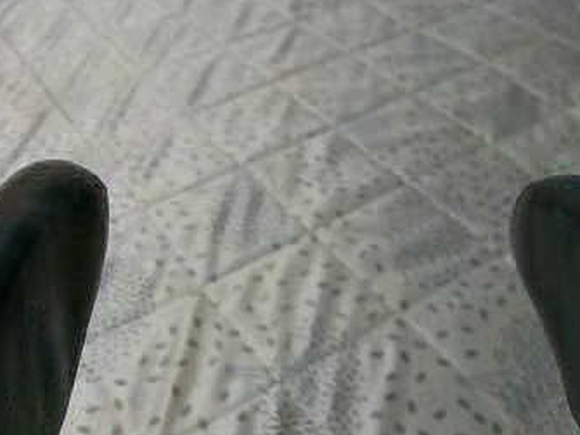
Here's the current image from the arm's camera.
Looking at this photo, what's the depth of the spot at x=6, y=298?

68 millimeters

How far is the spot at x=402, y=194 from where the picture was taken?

578 millimeters

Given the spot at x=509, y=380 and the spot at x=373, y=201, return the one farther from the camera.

the spot at x=373, y=201

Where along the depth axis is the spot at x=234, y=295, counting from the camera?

510 millimeters

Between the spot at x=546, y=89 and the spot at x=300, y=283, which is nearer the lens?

the spot at x=300, y=283

